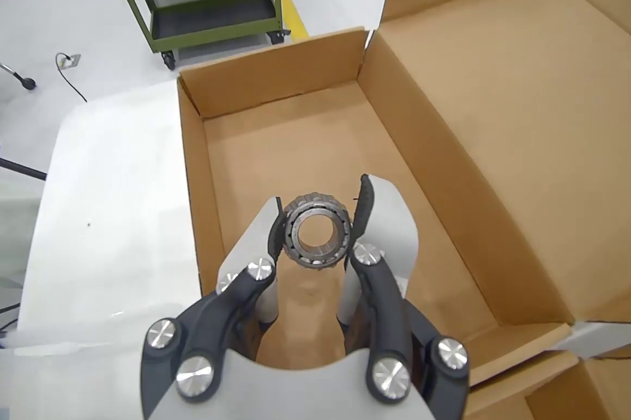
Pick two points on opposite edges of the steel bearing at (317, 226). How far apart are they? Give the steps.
Real span ≈ 3.5 cm
Opposite edges: (316, 269), (318, 193)
Apparent span = √((318 − 316)² + (269 − 193)²) = 76 px
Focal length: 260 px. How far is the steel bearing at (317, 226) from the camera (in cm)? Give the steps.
Depth = focal length × real span ÷ apparent span = 260 × 3.5 ÷ 76 = 12.0 cm
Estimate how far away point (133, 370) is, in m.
0.203
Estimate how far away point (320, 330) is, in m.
0.205
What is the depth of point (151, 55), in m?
1.323
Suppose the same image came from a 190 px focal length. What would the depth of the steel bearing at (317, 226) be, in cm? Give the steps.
Depth = focal length × real span ÷ apparent span = 190 × 3.5 ÷ 76 = 8.8 cm
